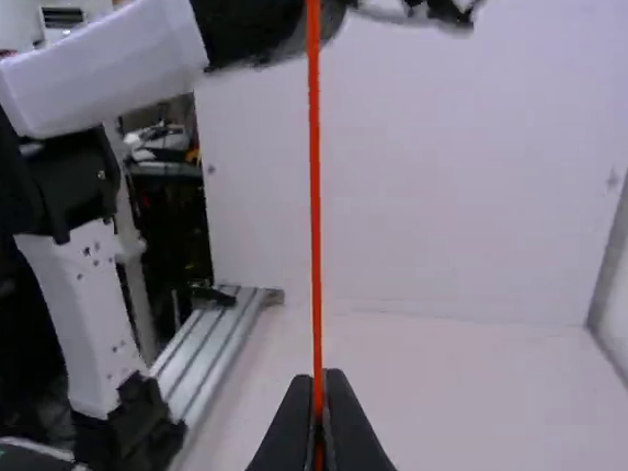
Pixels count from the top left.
Compare the spot at pixel 143,197 with the spot at pixel 556,420: which one is closer to the camera? Reply in plain English.
The spot at pixel 143,197 and the spot at pixel 556,420 differ in depth, and the closer of them is the spot at pixel 556,420.
Determine the distance from the spot at pixel 208,202 to the spot at pixel 537,151. Reply in plain English.
The direct distance between the spot at pixel 208,202 and the spot at pixel 537,151 works out to 62.7 cm.
Compute the norm of the vector from the spot at pixel 448,110 to the spot at pixel 143,197. Reply in plain English.
The estimated distance from the spot at pixel 143,197 to the spot at pixel 448,110 is 149.6 cm.
Depth to the spot at pixel 8,35, please. Reply in plain English.
The spot at pixel 8,35 lies at roughly 451.2 cm from the camera.
How far is the spot at pixel 346,322 from where the picture was taken? Reply in plain English.
The depth of the spot at pixel 346,322 is 87.6 cm.
Distance between the spot at pixel 346,322 and the spot at pixel 8,35 please
Reply in plain English.
The spot at pixel 346,322 and the spot at pixel 8,35 are 540.6 cm apart.
Between the spot at pixel 537,151 and the spot at pixel 208,202, what's closest to the camera? Reply in plain English.
In the comparison between the spot at pixel 537,151 and the spot at pixel 208,202, the closer to the camera is the spot at pixel 537,151.
What's the depth to the spot at pixel 448,110? Reply in plain English.
The z-distance from the camera to the spot at pixel 448,110 is 74.0 cm.
